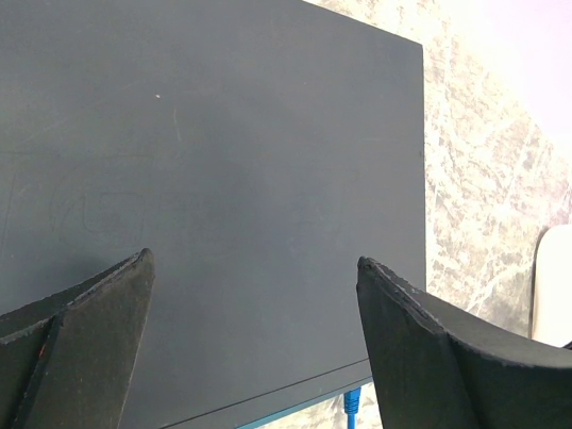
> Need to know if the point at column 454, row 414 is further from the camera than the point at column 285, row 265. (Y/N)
N
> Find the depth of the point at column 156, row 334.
Maybe 229 millimetres.
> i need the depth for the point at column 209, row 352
The point at column 209, row 352 sits about 249 millimetres away.
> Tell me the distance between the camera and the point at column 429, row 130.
Depth: 465 millimetres.
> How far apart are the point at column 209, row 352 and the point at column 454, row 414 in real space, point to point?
197 millimetres
